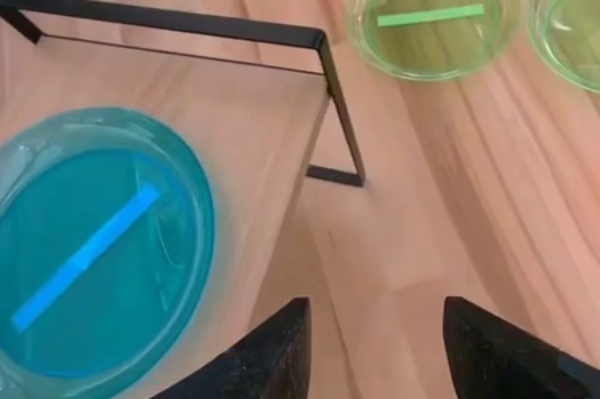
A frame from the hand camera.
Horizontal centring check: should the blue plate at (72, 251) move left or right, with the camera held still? Right.
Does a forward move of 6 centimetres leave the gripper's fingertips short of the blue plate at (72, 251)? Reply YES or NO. YES.
